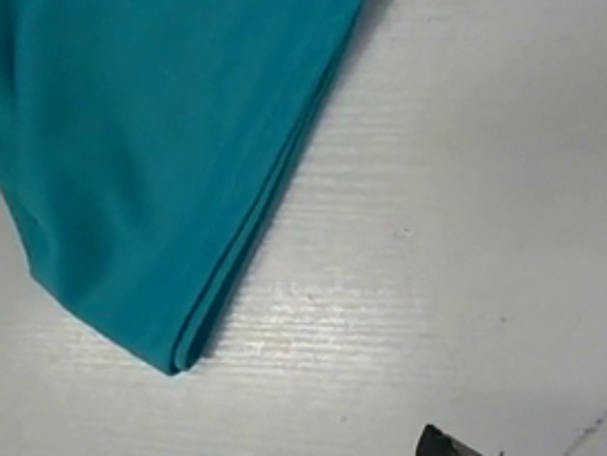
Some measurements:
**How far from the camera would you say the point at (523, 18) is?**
about 28 cm

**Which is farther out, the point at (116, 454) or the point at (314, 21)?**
the point at (116, 454)

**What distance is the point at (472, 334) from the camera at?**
about 29 cm

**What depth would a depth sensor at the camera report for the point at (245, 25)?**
about 30 cm

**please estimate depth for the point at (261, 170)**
about 30 cm

